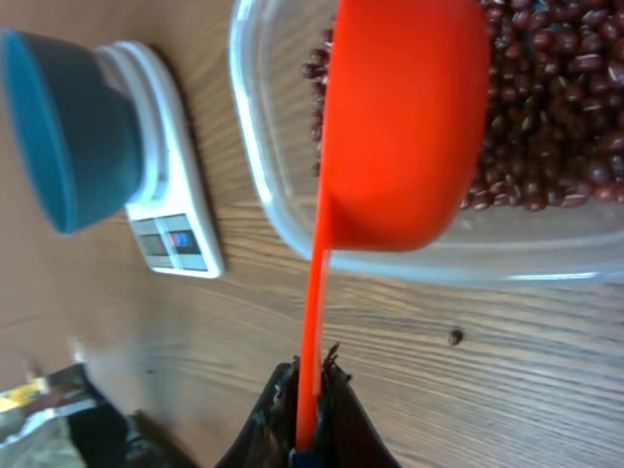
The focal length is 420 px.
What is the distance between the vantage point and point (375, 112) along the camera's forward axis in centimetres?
8.7

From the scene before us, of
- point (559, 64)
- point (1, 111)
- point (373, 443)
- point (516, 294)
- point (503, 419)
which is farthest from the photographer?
point (1, 111)

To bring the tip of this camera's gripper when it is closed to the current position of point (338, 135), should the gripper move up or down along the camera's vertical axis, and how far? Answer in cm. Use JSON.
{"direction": "up", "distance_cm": 5.5}

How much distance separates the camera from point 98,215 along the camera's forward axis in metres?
0.346

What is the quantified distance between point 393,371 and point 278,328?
0.373 feet

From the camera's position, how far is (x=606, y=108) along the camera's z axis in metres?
0.121

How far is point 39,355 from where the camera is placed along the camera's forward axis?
1.044 m

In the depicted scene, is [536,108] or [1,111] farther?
[1,111]

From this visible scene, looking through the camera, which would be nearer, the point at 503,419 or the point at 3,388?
the point at 503,419

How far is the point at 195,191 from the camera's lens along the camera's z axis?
0.355 metres

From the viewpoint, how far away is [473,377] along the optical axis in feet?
0.696

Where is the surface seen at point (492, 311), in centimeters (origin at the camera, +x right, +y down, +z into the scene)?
(8.4, 3.6, 19.5)

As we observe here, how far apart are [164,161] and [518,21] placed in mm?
293

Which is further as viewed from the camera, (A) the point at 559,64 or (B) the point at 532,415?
(B) the point at 532,415

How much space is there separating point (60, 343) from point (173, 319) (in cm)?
75.0

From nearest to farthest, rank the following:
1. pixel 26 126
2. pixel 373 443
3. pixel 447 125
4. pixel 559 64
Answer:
pixel 373 443, pixel 447 125, pixel 559 64, pixel 26 126

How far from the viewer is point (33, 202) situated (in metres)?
1.021

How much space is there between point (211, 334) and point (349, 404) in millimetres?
394

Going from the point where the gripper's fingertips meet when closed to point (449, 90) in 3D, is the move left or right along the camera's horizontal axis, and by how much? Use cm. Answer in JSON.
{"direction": "right", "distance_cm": 2.7}

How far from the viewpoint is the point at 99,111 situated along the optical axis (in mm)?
309

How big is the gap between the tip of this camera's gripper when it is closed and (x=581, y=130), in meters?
0.108

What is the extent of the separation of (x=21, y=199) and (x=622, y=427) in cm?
117.9

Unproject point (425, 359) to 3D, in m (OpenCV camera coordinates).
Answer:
(0.063, 0.070, 0.233)

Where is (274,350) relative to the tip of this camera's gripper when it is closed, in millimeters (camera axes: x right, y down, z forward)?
(-32, 62, 257)

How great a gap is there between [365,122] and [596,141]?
81 millimetres

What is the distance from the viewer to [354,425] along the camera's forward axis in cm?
6.5

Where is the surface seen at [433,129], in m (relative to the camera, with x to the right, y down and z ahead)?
(0.025, -0.022, 0.087)
